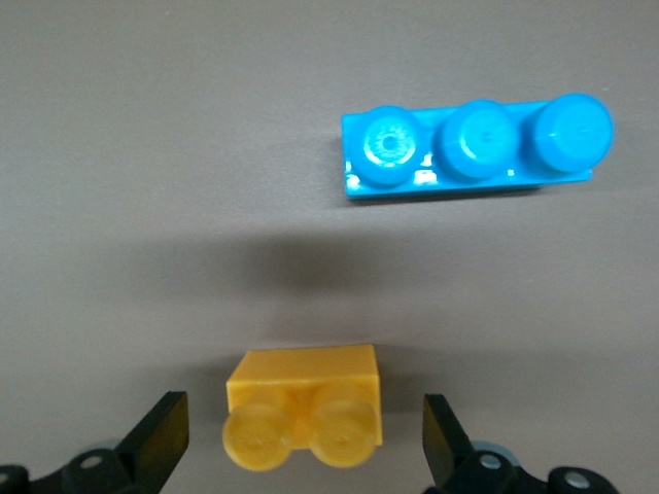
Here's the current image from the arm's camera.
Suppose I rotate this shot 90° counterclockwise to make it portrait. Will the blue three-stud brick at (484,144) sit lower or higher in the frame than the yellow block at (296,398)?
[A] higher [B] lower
A
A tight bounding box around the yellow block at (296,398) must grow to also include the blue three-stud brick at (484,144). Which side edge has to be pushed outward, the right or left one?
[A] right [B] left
A
